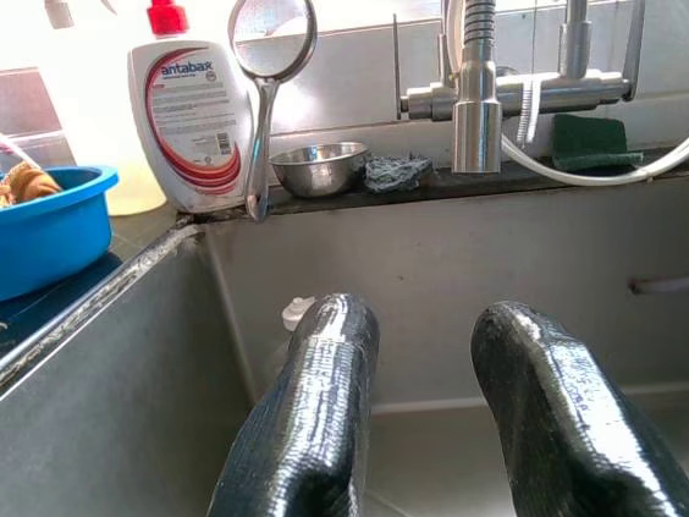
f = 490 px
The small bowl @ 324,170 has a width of 2.9 inches.
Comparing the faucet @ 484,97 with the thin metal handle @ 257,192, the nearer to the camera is the faucet.
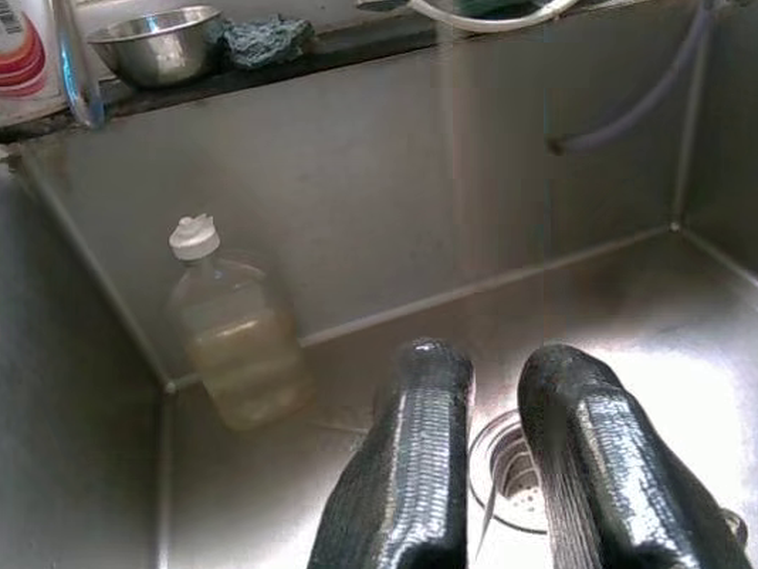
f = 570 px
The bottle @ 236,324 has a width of 2.9 inches.
